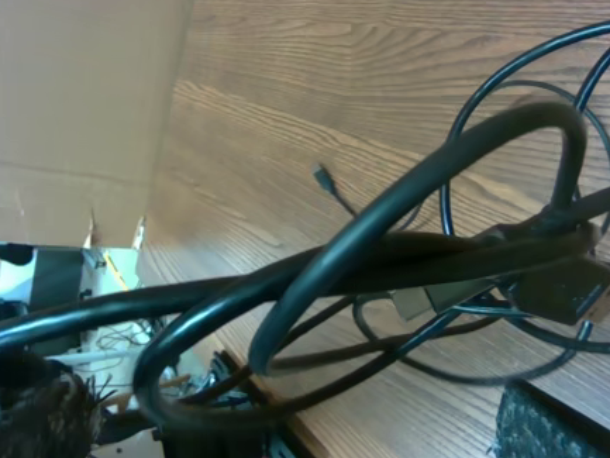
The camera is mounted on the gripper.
If I drew a straight line from the surface at (283, 42) to the surface at (368, 65), how long would it be (m)? Return JSON. -> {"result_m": 0.178}
Camera distance of the surface at (368, 65) (m)? Return JSON. -> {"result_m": 0.520}
Farther one, the surface at (283, 42) or the surface at (82, 64)? Return JSON. -> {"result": "surface at (82, 64)"}
Depth-wise, how much farther is the surface at (166, 102) than the surface at (255, 209) (m)? Return JSON. -> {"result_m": 0.270}
Which one is more in the foreground, the surface at (83, 71) or the surface at (351, 65)? Return JSON. -> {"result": "surface at (351, 65)"}
Give an estimate of the distance between the surface at (351, 65) and the surface at (255, 209). Give it in m. Return JSON. -> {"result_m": 0.241}
Length of the straight line joining the surface at (82, 64) and the surface at (166, 102) (m)? Return JSON. -> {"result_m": 0.168}
